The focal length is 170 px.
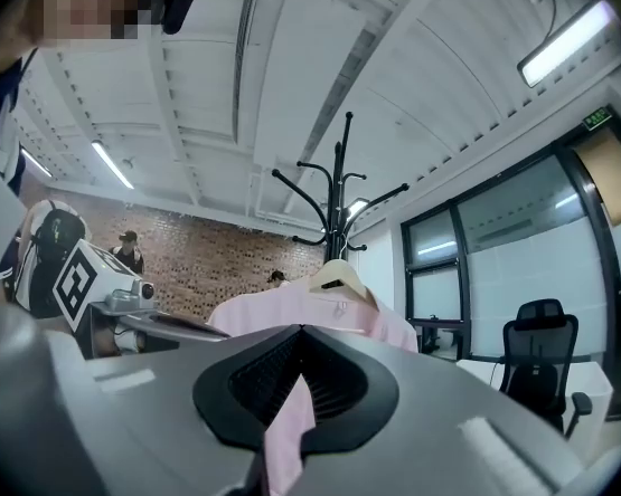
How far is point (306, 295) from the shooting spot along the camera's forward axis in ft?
1.03

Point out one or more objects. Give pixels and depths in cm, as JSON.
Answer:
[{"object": "robe", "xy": [316, 315], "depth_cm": 31.2}]

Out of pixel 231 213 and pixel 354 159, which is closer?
pixel 354 159

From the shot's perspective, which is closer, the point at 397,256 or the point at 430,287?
the point at 430,287

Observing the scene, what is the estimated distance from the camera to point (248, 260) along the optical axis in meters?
3.08

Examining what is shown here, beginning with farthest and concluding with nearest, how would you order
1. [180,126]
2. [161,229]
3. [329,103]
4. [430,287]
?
[161,229]
[430,287]
[180,126]
[329,103]

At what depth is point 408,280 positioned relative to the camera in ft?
8.20

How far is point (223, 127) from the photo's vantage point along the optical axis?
1.58 m

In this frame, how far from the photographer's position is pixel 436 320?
1.90m

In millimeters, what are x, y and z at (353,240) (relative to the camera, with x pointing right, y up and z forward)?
(980, 168, 3841)

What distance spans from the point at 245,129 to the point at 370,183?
6.088 ft

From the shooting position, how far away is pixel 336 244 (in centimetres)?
42.8

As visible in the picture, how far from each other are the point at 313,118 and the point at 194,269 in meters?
2.96

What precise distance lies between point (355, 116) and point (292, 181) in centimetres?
129.7

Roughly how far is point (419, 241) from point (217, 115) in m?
3.30

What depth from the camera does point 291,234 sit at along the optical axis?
3.41m

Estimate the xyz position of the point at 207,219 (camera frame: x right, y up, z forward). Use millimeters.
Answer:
(-1999, 558, 2959)

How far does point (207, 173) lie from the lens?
2.34 m
